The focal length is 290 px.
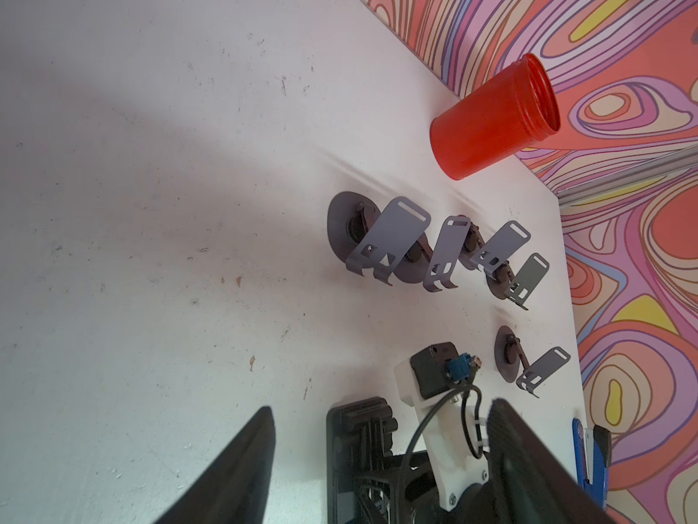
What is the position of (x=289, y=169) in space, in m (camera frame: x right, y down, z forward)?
(-0.059, -0.088, 0.301)

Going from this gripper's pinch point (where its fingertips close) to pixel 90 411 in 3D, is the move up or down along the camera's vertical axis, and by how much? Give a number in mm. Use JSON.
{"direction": "down", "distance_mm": 35}

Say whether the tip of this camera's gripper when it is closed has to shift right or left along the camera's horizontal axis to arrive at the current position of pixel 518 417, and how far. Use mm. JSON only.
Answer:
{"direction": "right", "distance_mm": 42}

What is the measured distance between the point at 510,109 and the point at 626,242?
609 millimetres

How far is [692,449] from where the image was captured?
527 mm

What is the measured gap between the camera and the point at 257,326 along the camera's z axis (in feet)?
0.837

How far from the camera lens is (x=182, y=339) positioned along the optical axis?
22.4 cm

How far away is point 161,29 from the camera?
10.00 inches

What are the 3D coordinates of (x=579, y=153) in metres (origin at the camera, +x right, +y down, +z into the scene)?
(0.575, -0.253, 0.677)

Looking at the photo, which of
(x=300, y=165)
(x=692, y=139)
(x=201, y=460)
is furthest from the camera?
(x=692, y=139)

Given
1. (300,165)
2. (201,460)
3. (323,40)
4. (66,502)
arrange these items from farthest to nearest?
1. (323,40)
2. (300,165)
3. (201,460)
4. (66,502)

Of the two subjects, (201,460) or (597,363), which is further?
(597,363)

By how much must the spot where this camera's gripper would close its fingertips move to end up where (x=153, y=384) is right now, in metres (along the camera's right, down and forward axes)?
(-0.139, 0.028, 0.115)

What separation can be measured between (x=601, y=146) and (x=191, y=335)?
0.893 m

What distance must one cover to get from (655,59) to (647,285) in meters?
0.453

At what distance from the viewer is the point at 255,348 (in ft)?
0.825

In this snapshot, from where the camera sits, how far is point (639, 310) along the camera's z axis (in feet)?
2.095

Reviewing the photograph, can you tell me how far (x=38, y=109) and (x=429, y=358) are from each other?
0.306m

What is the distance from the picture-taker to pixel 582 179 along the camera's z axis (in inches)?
29.86

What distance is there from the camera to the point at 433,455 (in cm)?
20.6

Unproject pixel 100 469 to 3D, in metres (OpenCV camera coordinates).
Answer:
(-0.147, 0.116, 0.189)

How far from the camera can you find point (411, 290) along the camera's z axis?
373 mm

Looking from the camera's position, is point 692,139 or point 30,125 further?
point 692,139

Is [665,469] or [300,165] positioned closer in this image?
[300,165]

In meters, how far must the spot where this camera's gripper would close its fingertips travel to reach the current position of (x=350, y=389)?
0.213

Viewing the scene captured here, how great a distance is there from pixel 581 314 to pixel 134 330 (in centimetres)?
93.1

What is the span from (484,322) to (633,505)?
0.561 m
